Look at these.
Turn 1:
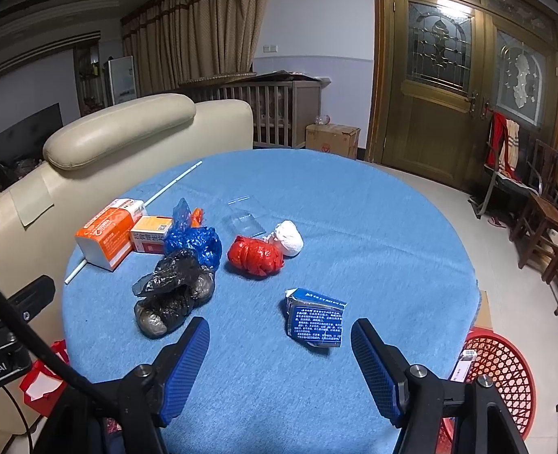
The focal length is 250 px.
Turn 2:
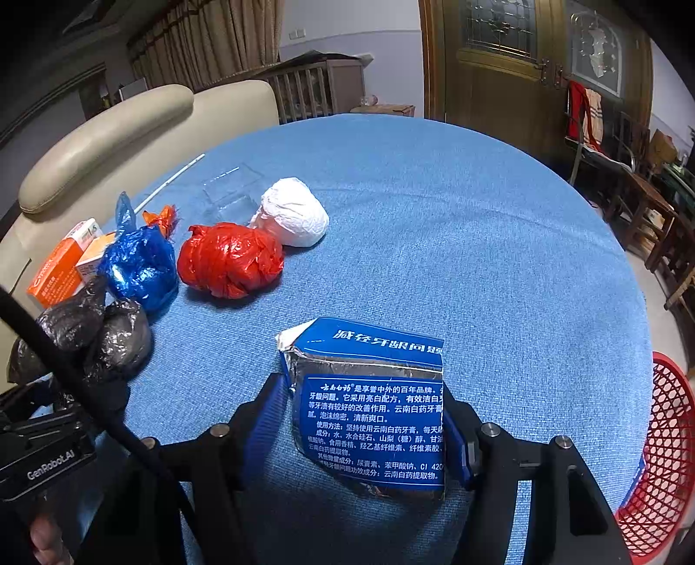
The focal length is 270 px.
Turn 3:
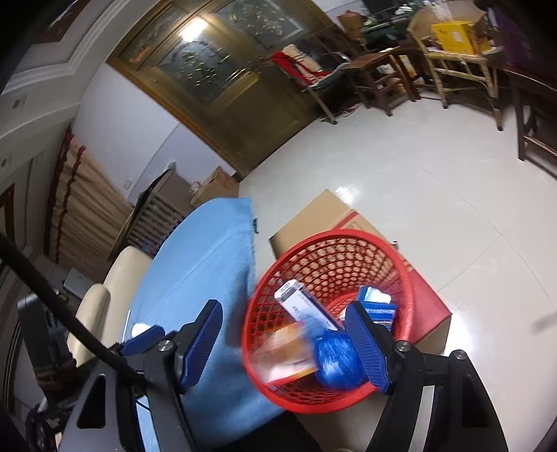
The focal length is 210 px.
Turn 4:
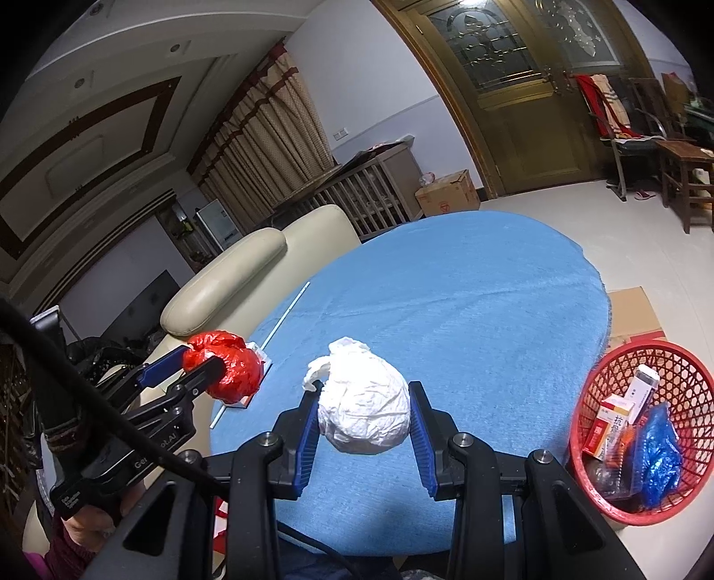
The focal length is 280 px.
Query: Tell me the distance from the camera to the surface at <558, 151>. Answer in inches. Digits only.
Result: 64.5
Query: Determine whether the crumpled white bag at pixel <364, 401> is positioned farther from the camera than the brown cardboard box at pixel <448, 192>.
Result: no
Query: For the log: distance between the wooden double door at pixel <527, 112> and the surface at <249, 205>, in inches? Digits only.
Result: 152.9
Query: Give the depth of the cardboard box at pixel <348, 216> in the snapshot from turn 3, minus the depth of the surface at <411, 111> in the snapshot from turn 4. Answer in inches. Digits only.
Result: -61.8
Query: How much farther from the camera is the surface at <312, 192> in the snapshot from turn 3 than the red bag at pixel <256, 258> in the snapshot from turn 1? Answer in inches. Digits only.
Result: 44.5
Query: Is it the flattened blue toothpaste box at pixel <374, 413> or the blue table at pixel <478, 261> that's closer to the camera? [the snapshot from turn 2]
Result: flattened blue toothpaste box
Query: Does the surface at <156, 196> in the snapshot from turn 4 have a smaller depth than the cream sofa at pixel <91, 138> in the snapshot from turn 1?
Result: no
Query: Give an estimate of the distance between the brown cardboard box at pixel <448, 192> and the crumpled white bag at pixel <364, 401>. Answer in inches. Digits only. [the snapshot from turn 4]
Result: 92.0
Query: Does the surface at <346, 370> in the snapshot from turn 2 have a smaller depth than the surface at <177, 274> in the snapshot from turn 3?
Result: yes
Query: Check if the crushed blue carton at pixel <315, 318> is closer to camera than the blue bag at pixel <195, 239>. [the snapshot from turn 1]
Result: yes
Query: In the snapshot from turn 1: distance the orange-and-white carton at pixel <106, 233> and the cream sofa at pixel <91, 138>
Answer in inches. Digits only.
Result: 14.1
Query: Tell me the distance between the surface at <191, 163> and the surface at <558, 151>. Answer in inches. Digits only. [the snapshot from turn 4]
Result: 208.4
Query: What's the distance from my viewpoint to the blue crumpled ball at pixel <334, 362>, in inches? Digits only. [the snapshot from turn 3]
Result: 8.4
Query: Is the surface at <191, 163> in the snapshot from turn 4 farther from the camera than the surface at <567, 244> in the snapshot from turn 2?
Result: yes
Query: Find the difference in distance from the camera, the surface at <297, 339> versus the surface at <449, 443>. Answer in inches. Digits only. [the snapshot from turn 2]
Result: 1.7
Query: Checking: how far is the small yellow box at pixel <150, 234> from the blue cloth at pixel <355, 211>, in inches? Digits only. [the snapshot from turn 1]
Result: 16.2
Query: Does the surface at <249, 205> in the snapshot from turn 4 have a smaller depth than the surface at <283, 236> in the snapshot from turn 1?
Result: no
